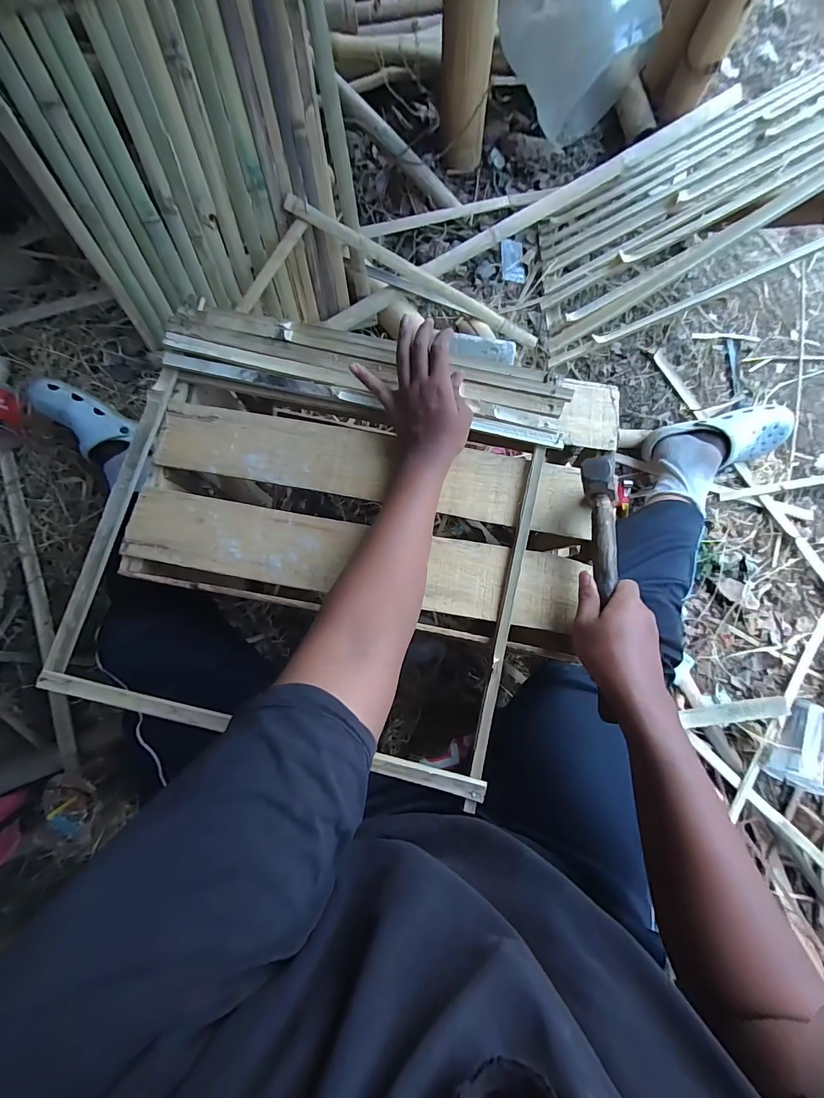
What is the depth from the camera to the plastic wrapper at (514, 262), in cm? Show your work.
Opposite edges: (512, 239), (513, 283)
Physical size parallel to the image plane ~ 10.6 cm
Size in pixels = sqrt((513 - 512)**2 + (283 - 239)**2) = 44 px
Focal length ~ 400 px
Depth = focal length * physical size / size in pixels = 400 * 10.6 / 44 = 96.4 cm
